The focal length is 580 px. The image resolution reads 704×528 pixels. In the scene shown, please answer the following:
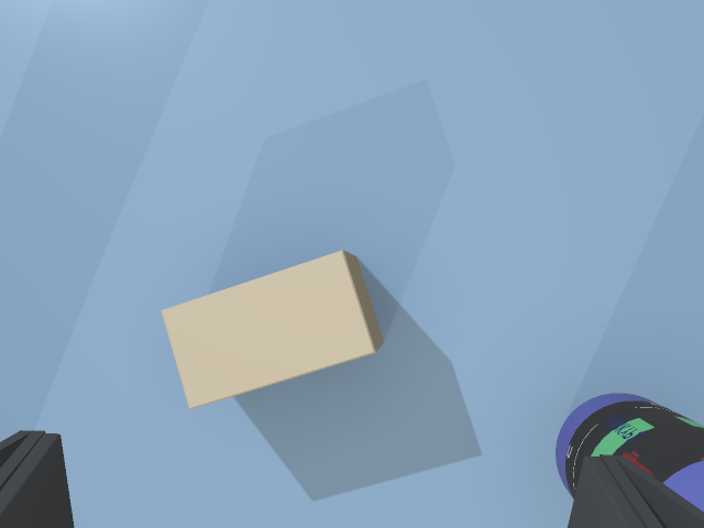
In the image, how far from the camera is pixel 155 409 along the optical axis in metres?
0.23

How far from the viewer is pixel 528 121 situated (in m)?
0.21

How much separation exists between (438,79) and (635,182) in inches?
3.16

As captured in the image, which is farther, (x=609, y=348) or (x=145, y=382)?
(x=145, y=382)

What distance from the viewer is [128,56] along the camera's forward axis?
0.777 feet

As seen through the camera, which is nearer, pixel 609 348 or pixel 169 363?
pixel 609 348

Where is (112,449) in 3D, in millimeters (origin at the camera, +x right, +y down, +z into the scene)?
(-96, 75, 230)

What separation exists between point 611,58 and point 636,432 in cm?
13.2

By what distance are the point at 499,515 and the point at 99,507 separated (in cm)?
15.6

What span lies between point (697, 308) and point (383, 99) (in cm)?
13.5

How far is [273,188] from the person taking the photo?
0.743ft

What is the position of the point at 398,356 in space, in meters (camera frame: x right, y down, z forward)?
(0.017, 0.035, 0.217)

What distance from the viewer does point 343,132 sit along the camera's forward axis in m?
0.22

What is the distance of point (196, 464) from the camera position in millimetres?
225

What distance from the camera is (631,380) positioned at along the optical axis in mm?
207

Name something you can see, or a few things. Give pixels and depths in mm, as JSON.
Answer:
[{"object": "block", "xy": [273, 329], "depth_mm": 185}]

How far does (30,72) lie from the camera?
242 millimetres
